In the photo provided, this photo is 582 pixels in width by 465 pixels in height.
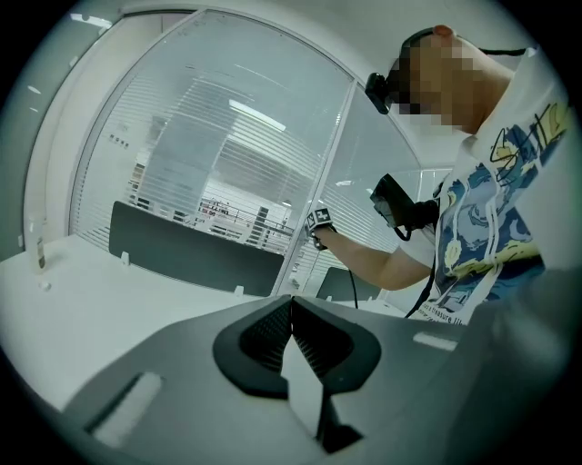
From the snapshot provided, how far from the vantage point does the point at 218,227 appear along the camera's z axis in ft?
1.705

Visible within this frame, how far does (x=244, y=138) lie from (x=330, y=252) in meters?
0.722

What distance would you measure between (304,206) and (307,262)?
0.292 m

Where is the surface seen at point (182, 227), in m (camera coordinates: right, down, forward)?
(-0.418, -0.011, 0.449)

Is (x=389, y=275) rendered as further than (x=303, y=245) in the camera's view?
No

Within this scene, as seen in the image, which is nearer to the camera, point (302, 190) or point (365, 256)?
point (365, 256)

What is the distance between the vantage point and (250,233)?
1.902 feet

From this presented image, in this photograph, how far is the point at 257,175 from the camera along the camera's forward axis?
1.831 feet

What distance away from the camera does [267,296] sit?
634 millimetres

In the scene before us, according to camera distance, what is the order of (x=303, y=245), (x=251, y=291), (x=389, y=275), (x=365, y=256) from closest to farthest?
(x=389, y=275)
(x=365, y=256)
(x=251, y=291)
(x=303, y=245)

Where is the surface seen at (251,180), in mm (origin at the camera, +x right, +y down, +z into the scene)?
(-166, -212, 550)

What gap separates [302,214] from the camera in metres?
0.670

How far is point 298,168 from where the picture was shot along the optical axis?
62.8 cm

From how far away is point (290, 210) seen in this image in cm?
64.4

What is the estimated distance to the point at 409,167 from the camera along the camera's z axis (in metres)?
1.021

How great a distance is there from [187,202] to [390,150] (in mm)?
1394

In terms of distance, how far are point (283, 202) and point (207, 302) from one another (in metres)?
0.527

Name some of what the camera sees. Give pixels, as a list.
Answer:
- T-shirt (490, 227)
